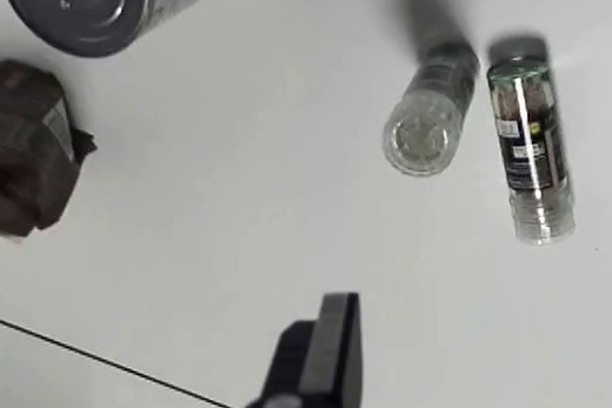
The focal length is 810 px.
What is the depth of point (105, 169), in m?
0.682
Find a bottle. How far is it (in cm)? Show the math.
Position in the image: (523, 94)
Opposite edges: (516, 56), (548, 243)
Size in pixels = sqrt((548 - 516)^2 + (243 - 56)^2) = 190 px
Real size: about 13.7 cm
Depth = focal length * real size / size in pixels = 810 * 13.7 / 190 = 58.4 cm
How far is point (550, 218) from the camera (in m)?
0.584
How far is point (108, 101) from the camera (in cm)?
64.8
